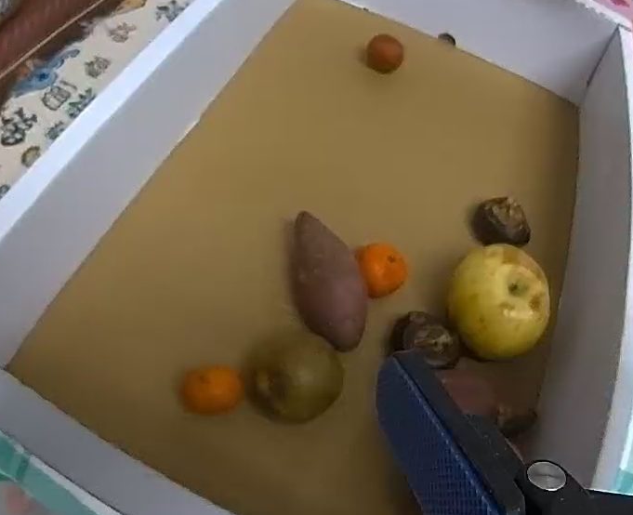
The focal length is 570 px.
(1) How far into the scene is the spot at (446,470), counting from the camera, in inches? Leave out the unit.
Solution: 3.5
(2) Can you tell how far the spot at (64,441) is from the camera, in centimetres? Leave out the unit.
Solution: 18.7
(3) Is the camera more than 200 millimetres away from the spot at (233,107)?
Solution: Yes.
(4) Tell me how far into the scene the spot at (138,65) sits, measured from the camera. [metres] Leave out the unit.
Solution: 0.294
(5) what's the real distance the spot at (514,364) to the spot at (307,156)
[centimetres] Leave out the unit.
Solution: 20.2
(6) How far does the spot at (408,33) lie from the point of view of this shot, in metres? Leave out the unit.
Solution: 0.504
